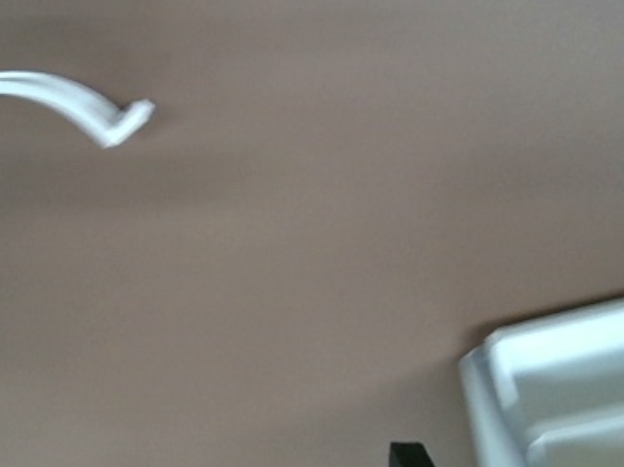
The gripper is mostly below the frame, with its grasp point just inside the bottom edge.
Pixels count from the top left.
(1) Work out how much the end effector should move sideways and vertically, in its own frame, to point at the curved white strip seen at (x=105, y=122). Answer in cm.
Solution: 6.5 centimeters left / 8.6 centimeters up
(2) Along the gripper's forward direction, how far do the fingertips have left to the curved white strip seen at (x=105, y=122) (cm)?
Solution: 24.6 centimeters
